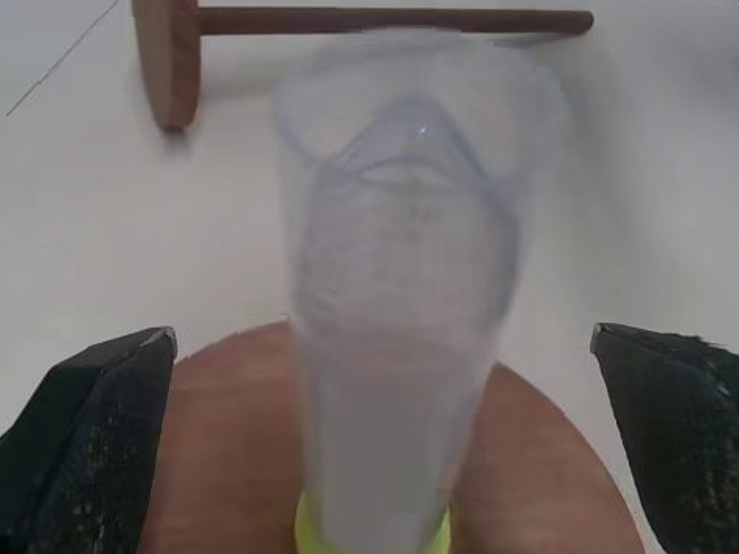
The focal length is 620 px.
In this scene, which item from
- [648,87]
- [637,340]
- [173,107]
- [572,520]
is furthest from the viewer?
[648,87]

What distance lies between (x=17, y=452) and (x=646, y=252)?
0.751ft

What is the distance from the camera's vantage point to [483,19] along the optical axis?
34.3cm

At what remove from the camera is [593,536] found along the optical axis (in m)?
0.145

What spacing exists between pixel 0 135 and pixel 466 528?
0.282 m

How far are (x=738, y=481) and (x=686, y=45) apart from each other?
0.371 metres

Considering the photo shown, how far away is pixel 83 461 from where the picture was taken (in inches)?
2.52

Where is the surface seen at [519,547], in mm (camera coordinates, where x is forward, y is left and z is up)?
(141, -35, -63)

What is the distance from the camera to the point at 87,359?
0.077 meters

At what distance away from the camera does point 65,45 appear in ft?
1.177

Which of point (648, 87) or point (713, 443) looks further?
point (648, 87)

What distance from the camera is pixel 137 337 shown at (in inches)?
3.64

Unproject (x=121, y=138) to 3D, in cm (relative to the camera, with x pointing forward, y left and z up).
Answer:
(29.1, 12.0, 6.7)

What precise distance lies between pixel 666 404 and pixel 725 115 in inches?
11.33

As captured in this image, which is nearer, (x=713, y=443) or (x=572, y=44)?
(x=713, y=443)

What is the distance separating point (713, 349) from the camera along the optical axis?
0.080 metres

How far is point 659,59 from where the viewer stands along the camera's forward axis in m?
0.356

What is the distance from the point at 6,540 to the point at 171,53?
23.3 centimetres

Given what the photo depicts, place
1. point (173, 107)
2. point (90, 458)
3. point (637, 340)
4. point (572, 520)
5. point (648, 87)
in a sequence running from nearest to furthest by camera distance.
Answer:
point (90, 458), point (637, 340), point (572, 520), point (173, 107), point (648, 87)

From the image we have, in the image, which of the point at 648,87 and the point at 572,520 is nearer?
the point at 572,520

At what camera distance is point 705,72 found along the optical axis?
348mm

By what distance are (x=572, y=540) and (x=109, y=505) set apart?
0.372ft

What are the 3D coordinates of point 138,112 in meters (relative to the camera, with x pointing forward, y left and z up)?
(0.306, 0.117, 0.084)
